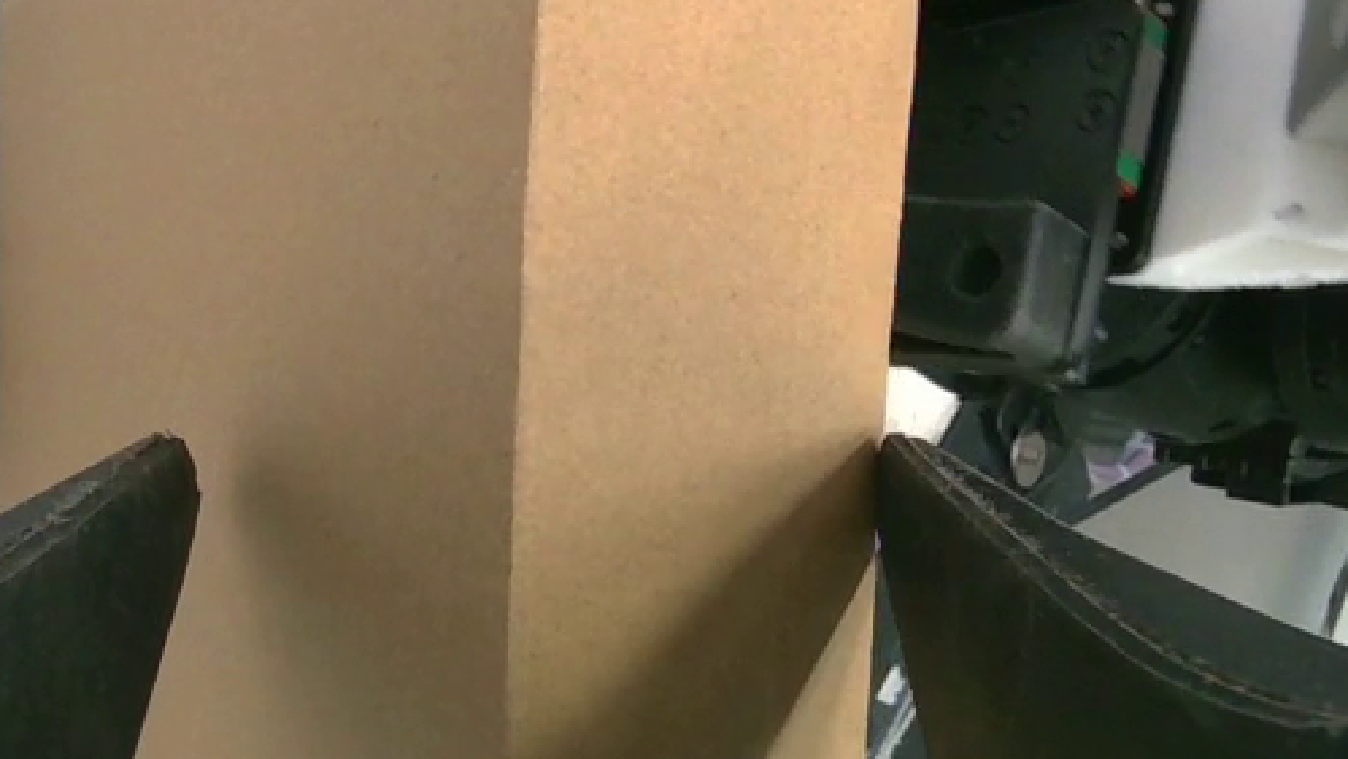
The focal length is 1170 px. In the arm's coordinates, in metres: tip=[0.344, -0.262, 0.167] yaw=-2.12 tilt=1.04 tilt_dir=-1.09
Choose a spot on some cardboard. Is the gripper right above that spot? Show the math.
Cardboard: at (460, 117)
Going straight down, the gripper lands at: (529, 461)
Offset right in the image ≈ -0.028 m
Offset up in the image ≈ 0.039 m
Image right, in the arm's axes = (cos(yaw), sin(yaw)) = (cos(-2.12), sin(-2.12)) = (-0.522, -0.853)
Image up, in the arm's axes = (-sin(yaw), cos(yaw)) = (0.853, -0.522)
Move = offset right · image right + offset up · image up = -0.028 · (-0.522, -0.853) + 0.039 · (0.853, -0.522) = (0.048, 0.004) m
Goal = tip + move = (0.344, -0.262) + (0.048, 0.004) = (0.392, -0.258) m
Distance to move = √(0.048² + 0.004²) = 0.048 m
Lined up (within 0.02 m)? 0.048 ≥ 0.02, so no
